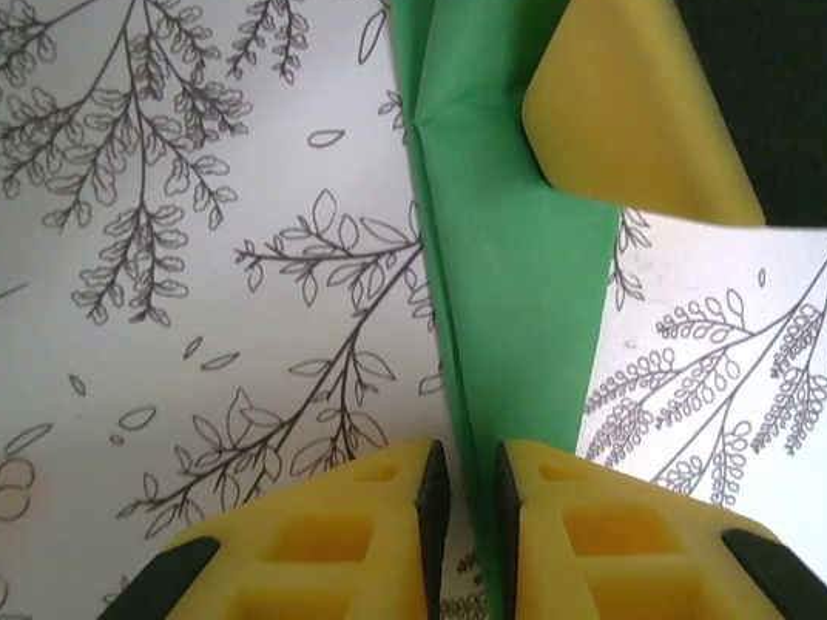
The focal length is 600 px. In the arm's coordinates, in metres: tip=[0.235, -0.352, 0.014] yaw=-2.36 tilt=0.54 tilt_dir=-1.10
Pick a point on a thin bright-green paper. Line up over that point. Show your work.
Thin bright-green paper: at (499, 283)
Going straight down, the gripper lands at: (467, 467)
Gap right in the image ≈ 0.005 m
Gap up in the image ≈ 0.029 m
Image right, in the arm's axes = (cos(yaw), sin(yaw)) = (cos(-2.36), sin(-2.36)) = (-0.710, -0.704)
Image up, in the arm's axes = (-sin(yaw), cos(yaw)) = (0.704, -0.710)
Move = gap right × image right + gap up × image up = 0.005 × (-0.710, -0.704) + 0.029 × (0.704, -0.710) = (0.017, -0.024) m
New position = tip + move = (0.235, -0.352) + (0.017, -0.024) = (0.252, -0.376) m
Length of the move = √(0.017² + (-0.024)²) = 0.029 m
Lined up before the move (within 0.02 m)? 0.029 ≥ 0.02, so no
